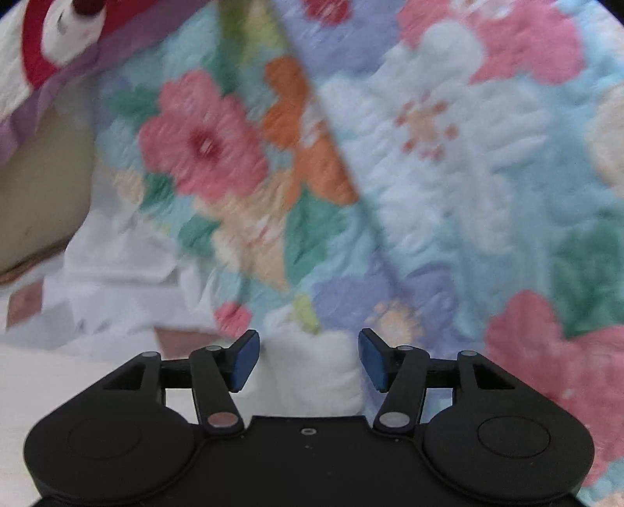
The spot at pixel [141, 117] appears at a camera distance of 23.6 centimetres.
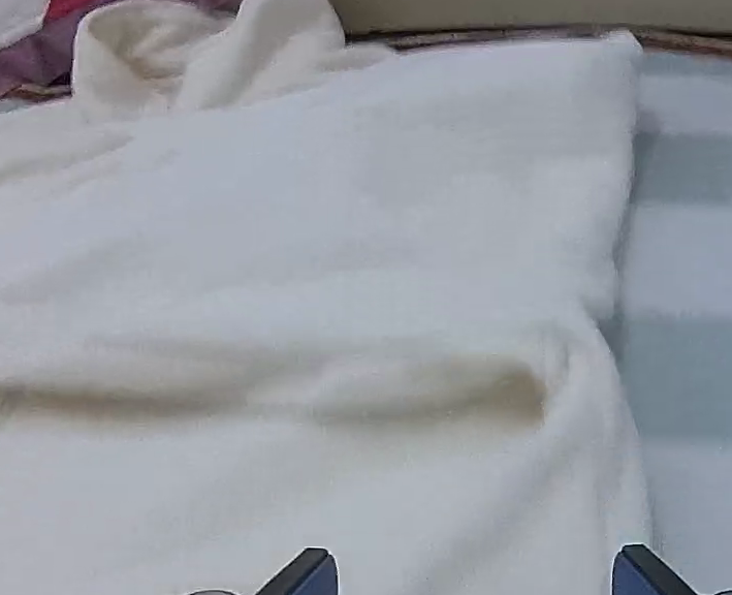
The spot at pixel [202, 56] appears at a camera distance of 45.0 centimetres.
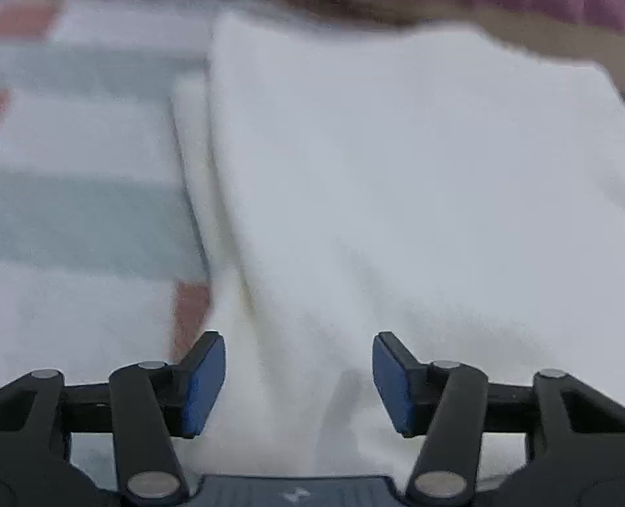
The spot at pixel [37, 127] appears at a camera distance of 27.0 centimetres.
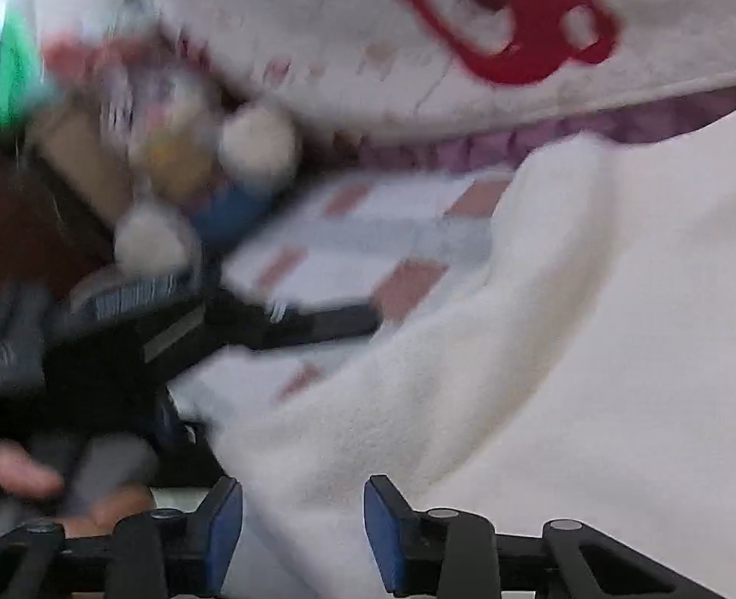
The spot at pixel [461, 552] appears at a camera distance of 7.9 centimetres.
